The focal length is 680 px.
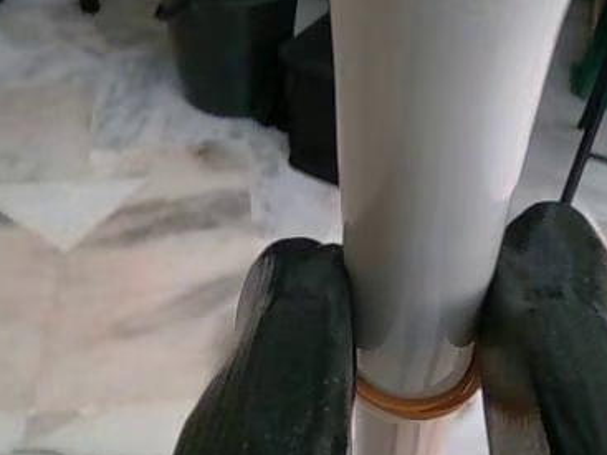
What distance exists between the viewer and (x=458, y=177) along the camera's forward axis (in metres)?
0.068

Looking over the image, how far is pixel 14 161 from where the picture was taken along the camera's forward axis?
1.178m

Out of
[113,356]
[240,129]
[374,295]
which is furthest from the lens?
[240,129]

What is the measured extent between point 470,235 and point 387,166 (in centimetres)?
1.3

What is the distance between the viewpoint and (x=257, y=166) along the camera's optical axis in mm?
1197

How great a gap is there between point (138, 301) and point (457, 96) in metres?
0.956

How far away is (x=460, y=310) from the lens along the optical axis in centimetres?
8.4

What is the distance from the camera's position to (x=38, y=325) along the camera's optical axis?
0.948m

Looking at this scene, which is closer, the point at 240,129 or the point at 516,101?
the point at 516,101

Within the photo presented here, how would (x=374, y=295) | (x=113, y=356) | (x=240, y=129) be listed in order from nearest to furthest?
(x=374, y=295) < (x=113, y=356) < (x=240, y=129)

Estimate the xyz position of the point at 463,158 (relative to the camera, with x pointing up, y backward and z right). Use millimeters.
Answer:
(7, -67, 16)

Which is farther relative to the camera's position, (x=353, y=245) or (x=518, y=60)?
(x=353, y=245)

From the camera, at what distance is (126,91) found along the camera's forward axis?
52.42 inches

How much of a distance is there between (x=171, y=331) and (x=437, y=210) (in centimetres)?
90.8

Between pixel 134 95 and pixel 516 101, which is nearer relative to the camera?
pixel 516 101

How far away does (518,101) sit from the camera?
2.72 inches

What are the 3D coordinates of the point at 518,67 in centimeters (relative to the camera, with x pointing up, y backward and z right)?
(1.6, -6.5, 2.1)

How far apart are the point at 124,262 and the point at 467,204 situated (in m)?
1.000

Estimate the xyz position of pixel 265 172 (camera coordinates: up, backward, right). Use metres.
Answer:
(0.095, -1.183, -0.064)

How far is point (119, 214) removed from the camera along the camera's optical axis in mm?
1100

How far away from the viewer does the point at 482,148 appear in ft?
0.221

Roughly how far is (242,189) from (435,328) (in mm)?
1076

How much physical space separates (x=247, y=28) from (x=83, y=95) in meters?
0.373
